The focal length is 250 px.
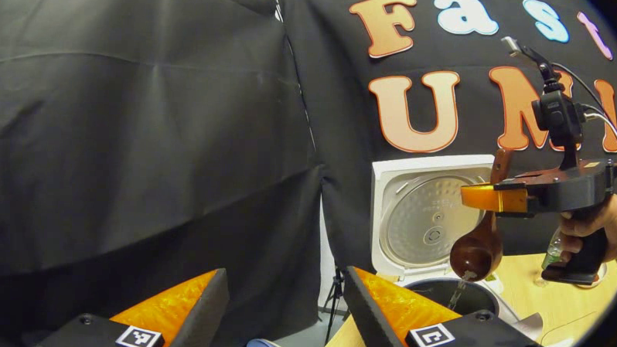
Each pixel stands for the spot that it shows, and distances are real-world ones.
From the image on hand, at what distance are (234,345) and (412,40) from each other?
1.621m

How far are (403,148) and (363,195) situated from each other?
0.939 feet

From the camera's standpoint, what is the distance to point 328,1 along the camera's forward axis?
860mm

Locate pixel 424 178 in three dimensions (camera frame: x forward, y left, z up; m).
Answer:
(0.358, -0.182, -0.008)

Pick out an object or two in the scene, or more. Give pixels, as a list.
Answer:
- dark pot (458, 294)

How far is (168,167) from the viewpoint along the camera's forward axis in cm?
47.7

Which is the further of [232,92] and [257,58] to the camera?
[257,58]

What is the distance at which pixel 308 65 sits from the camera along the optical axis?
97.8 centimetres

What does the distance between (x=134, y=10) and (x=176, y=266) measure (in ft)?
2.391

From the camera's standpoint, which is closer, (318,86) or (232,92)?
(232,92)

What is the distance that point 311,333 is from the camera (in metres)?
1.187

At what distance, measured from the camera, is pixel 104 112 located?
34.3cm

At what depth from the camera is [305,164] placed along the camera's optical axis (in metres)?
0.997

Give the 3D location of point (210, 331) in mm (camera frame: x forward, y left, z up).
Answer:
(96, 48, -95)

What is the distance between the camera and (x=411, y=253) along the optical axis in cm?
41.5

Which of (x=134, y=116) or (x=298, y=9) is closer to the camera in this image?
(x=134, y=116)

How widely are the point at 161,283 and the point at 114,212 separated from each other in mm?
224

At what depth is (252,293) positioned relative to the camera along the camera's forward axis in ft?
2.541
